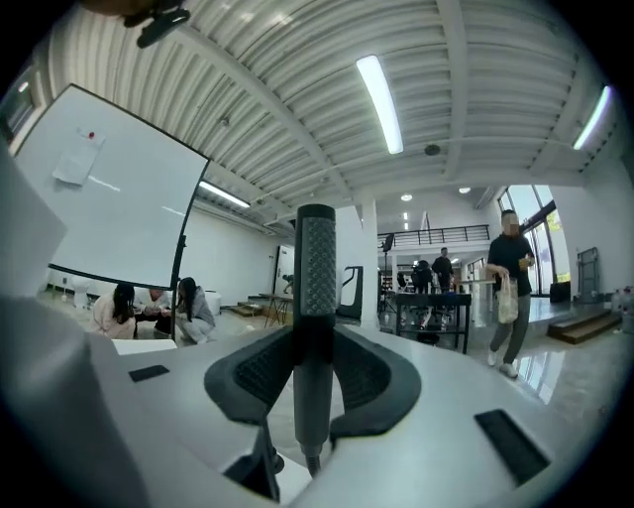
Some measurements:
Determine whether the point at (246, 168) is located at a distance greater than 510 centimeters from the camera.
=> no
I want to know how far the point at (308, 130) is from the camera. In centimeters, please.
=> 174.9 centimeters
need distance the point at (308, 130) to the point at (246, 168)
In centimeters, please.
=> 145.1 centimeters
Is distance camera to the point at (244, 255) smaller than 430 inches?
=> yes
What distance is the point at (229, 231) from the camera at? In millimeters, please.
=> 4110 millimeters
